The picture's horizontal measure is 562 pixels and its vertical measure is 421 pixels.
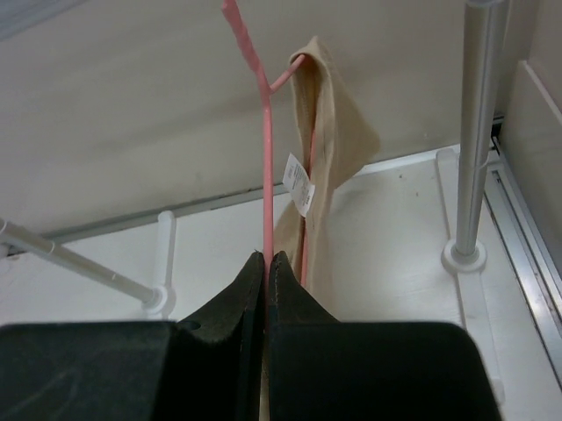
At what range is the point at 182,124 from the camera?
57.1 centimetres

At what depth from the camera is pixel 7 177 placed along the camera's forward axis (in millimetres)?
678

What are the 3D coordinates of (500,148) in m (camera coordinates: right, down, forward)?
(0.371, -0.110, 0.584)

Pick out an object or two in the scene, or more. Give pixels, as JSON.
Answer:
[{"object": "t-shirt", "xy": [332, 132]}]

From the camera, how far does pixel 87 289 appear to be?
0.722 m

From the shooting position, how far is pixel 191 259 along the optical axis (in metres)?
0.674

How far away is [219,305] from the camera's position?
8.8cm

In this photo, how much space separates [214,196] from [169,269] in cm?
17.7

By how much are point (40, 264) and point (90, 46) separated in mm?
588

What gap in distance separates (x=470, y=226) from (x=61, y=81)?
578mm

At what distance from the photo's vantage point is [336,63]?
0.479m

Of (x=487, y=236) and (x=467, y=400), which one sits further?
(x=487, y=236)

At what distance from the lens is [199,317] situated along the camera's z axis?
7.9 cm

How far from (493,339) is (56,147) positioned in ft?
2.452

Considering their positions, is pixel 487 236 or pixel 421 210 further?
pixel 421 210

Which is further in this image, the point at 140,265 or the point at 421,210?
the point at 140,265

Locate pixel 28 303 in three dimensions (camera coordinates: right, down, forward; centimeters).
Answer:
(-56.4, 20.0, 76.1)

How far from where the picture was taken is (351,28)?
1.437 feet
